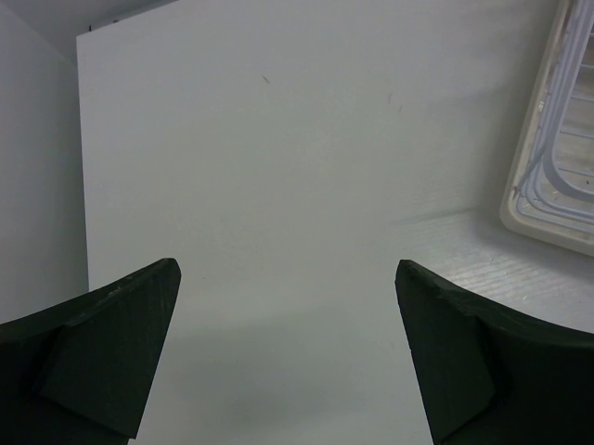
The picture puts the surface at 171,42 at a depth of 16.9in.
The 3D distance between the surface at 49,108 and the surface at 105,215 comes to 9.5in.
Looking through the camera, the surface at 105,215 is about 15.4in away.
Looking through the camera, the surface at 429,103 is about 13.8in away.
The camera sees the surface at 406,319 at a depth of 5.4in.
